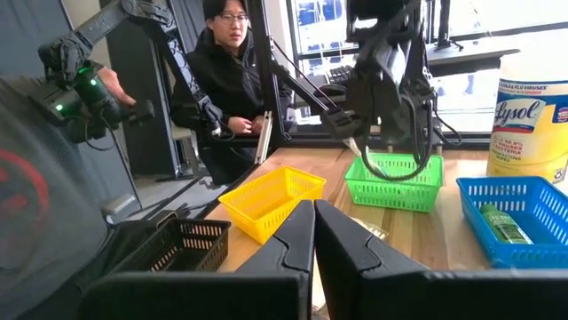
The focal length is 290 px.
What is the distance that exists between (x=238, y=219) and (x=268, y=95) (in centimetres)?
40.8

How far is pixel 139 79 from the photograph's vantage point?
2.650m

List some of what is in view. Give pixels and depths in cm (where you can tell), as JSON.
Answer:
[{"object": "green basket", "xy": [394, 187], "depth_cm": 46.0}, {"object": "blue mesh basket", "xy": [532, 191]}]

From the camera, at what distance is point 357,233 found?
0.076 m

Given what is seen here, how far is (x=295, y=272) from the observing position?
5.7 cm

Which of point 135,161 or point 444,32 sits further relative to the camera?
point 135,161

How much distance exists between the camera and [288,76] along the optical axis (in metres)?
0.737

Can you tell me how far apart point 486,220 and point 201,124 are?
0.806 meters

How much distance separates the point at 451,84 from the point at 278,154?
0.899 metres

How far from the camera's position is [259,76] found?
2.483ft

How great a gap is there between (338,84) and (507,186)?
781 millimetres

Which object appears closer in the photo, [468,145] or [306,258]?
[306,258]

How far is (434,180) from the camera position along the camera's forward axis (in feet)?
1.575

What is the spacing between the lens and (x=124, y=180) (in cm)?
223.7

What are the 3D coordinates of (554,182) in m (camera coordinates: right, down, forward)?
(0.418, 0.036, 0.452)

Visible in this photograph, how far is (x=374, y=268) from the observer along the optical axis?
2.31 inches

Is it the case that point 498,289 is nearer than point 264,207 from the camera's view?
Yes

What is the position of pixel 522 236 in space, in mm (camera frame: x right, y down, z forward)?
(282, 92, 347)
